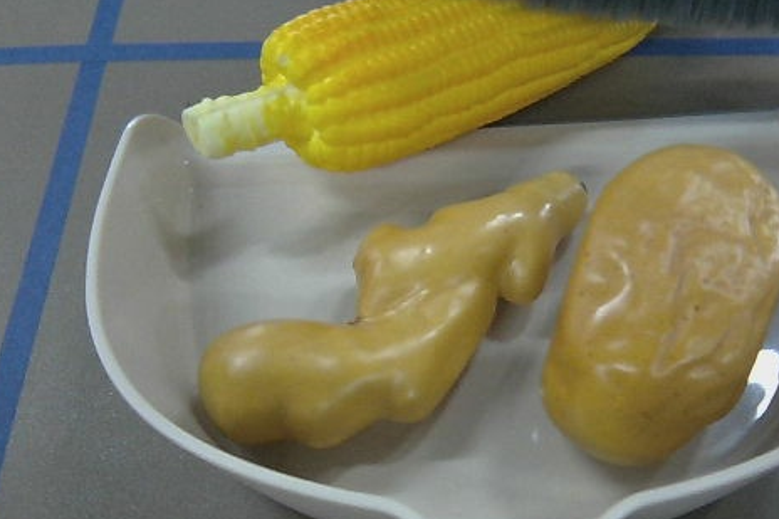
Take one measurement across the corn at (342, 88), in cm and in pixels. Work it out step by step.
Actual size ~ 13.7 cm
Endpoints: (189, 137), (581, 13)
Size in the image = sqrt((581 - 189)**2 + (137 - 13)**2) = 411 px
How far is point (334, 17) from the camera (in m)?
0.239
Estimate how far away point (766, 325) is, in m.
0.195
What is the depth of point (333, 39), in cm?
23.4
